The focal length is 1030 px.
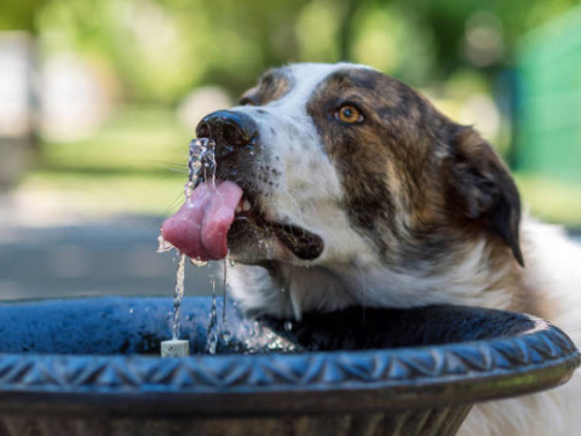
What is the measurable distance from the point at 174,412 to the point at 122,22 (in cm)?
3783

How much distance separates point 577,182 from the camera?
1802 centimetres

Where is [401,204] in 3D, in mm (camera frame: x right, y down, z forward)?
(345, -43, 3208)

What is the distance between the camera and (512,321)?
219 cm

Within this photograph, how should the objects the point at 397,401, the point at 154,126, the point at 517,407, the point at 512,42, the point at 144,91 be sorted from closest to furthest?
the point at 397,401 < the point at 517,407 < the point at 512,42 < the point at 154,126 < the point at 144,91

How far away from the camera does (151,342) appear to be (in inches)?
112

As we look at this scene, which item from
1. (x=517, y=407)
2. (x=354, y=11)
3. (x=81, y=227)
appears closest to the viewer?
(x=517, y=407)

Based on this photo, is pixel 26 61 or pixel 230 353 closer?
pixel 230 353

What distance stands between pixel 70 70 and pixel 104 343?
223 feet

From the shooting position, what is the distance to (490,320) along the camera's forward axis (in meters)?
2.27

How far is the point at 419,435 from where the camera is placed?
6.29 ft

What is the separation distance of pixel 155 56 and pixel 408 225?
5012 cm

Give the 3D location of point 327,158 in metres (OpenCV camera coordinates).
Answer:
(0.11, -0.17, 3.01)

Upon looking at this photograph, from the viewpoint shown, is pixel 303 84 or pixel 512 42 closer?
pixel 303 84

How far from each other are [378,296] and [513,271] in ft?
1.45

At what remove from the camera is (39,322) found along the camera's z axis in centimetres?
263

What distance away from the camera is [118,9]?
30611mm

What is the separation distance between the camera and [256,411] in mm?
1621

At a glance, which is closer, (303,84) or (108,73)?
(303,84)

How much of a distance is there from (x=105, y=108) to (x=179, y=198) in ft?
227

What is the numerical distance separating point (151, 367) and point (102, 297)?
1294 millimetres

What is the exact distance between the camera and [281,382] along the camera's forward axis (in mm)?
1602

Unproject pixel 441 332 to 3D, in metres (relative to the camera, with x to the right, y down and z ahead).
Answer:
(0.36, 0.27, 2.46)
